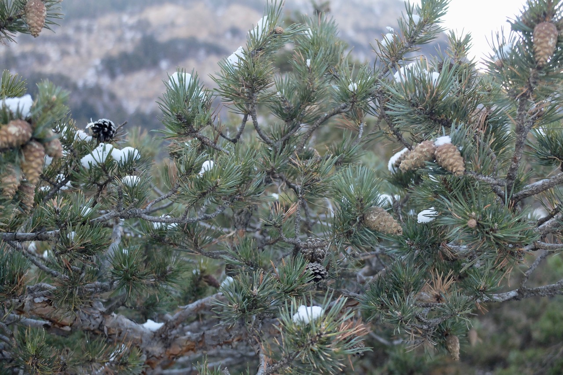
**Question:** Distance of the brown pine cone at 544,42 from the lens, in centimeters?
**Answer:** 55.7 cm, roughly.

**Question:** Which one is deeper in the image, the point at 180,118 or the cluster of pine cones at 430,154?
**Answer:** The point at 180,118 lies farther out.

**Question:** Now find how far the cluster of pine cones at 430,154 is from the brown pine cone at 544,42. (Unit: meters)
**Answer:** I get 0.181 m.

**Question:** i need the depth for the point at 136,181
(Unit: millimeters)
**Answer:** Somewhere near 764 mm.

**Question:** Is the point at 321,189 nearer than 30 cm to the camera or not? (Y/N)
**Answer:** N.

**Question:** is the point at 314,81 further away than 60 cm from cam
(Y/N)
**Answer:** Y.

